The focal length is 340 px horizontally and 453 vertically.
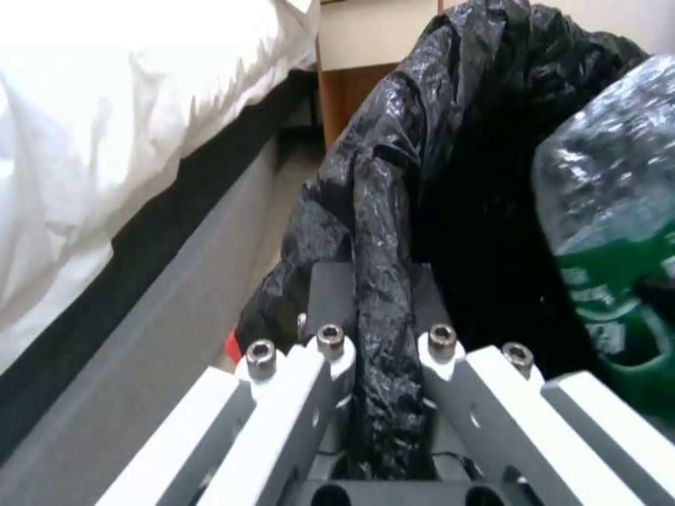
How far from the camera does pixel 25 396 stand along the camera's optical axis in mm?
358

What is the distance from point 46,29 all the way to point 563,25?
447 millimetres

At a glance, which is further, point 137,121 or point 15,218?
point 137,121

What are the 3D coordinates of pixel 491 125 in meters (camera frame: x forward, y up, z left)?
(0.151, 0.043, -0.067)

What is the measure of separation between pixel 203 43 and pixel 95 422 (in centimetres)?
45.6

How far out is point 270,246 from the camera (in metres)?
0.957

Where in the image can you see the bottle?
(612,239)

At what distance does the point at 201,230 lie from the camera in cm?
65.2

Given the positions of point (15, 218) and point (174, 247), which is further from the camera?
point (174, 247)

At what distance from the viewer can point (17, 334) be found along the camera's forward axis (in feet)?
1.101

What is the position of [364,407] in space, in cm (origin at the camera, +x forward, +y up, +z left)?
(9.0, -3.0, -0.6)

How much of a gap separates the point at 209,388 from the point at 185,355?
1.852ft

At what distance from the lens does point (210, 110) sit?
0.584 metres

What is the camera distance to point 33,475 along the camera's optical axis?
362 mm

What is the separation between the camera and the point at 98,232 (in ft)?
1.334

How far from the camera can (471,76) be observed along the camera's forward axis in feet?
0.428

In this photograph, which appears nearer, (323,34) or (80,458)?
(80,458)

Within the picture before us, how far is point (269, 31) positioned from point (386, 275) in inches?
32.41
